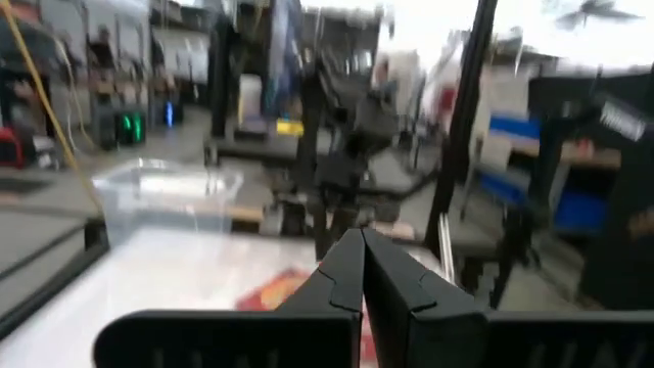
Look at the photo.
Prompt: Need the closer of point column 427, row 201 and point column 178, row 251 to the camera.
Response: point column 178, row 251

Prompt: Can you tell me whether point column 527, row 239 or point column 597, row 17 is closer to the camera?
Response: point column 527, row 239

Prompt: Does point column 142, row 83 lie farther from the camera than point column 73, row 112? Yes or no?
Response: yes

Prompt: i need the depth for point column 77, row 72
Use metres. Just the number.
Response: 3.33

